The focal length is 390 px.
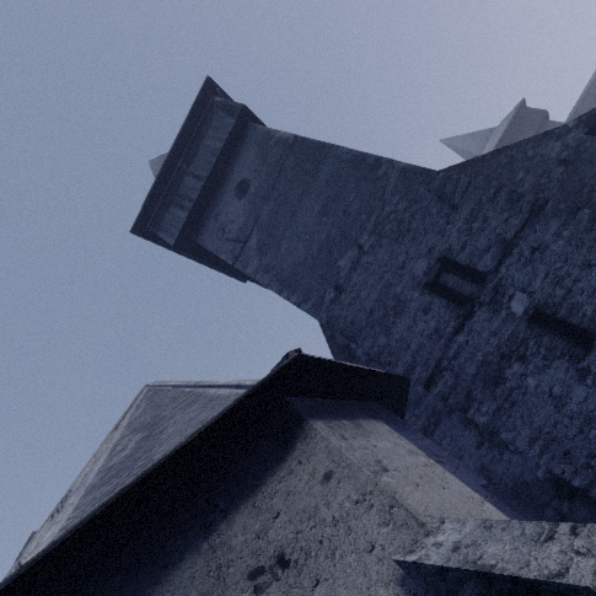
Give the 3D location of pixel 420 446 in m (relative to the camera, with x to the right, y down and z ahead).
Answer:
(1.91, 2.31, 5.79)

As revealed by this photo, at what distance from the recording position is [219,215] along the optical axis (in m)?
10.2

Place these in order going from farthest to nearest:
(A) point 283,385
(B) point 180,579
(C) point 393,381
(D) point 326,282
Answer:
(D) point 326,282, (C) point 393,381, (A) point 283,385, (B) point 180,579

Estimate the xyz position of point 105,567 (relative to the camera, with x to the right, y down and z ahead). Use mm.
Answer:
(-1853, 2598, 3726)

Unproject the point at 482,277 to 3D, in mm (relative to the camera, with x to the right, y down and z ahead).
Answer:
(2863, -318, 5941)

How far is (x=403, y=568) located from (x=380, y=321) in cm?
410

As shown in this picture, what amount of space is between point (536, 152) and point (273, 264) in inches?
239

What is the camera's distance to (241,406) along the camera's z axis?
4.24m

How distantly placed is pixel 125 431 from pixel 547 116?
2633 centimetres

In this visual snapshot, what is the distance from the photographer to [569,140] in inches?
313

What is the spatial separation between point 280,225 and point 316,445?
5576 millimetres

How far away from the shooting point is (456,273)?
6.20 m

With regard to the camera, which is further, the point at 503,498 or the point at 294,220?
the point at 294,220

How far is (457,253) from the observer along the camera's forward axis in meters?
6.27

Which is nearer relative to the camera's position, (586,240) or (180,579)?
(180,579)

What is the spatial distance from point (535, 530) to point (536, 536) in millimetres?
85

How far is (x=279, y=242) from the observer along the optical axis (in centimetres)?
870

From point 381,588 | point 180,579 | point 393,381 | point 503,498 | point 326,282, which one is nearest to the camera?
point 381,588

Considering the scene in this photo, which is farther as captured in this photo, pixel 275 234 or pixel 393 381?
pixel 275 234

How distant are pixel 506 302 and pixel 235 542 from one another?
4780 millimetres

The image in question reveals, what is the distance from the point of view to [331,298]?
753cm

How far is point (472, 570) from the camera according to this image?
2752 millimetres

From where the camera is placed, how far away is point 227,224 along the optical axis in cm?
989
